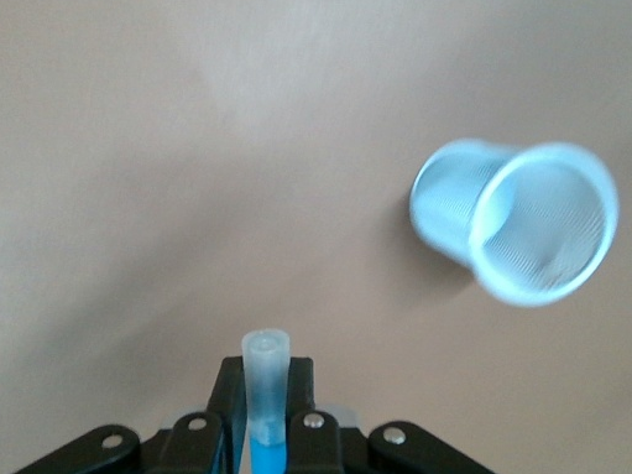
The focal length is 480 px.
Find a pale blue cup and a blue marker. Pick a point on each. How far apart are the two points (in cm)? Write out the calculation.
Pale blue cup: pixel (525, 215), depth ≈ 34.5 cm
Blue marker: pixel (266, 348), depth ≈ 15.6 cm
Difference in the image plane ≈ 17.9 cm
Depth difference = 34.5 - 15.6 = 18.9 cm
Total distance = √(difference in the image plane² + depth difference²) = √(17.9² + 18.9²) = 26.0 cm
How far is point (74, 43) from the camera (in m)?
0.31
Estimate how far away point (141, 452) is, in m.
0.11
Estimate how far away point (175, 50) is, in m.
0.32
